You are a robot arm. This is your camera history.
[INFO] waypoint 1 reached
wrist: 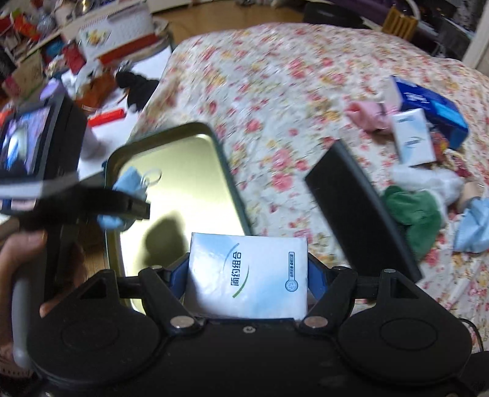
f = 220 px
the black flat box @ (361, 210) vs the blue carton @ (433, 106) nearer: black flat box
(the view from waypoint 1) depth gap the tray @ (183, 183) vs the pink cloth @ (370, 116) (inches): 4
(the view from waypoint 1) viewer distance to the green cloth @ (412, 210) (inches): 7
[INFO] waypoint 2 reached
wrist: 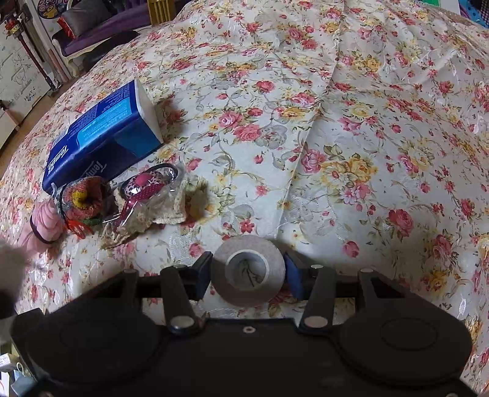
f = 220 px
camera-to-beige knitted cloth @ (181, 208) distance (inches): 7
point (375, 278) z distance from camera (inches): 3
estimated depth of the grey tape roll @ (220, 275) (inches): 5
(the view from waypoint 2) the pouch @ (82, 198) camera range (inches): 6
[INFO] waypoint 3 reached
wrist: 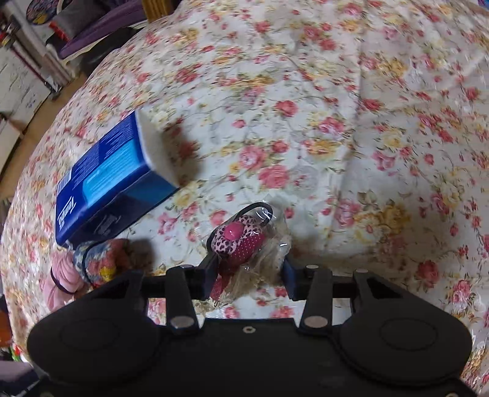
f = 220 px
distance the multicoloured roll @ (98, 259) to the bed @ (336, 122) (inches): 10
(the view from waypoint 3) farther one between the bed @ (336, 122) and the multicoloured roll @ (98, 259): bed
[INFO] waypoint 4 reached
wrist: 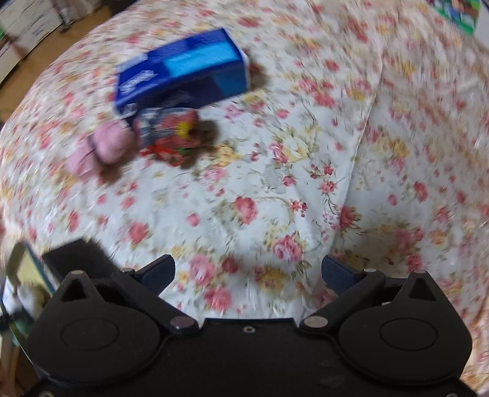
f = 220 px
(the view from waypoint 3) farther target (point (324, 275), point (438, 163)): point (438, 163)
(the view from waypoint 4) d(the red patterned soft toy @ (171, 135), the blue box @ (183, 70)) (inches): 3
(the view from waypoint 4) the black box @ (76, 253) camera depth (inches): 7
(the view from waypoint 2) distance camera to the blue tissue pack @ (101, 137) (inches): 7
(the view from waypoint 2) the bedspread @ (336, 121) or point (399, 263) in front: point (399, 263)
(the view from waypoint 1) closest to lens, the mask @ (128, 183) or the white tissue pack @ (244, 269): white tissue pack
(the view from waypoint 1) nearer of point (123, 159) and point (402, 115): point (402, 115)
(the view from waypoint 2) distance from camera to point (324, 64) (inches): 11
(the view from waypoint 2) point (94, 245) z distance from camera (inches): 8
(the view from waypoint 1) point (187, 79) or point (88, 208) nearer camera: point (88, 208)
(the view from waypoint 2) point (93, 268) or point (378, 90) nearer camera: point (93, 268)
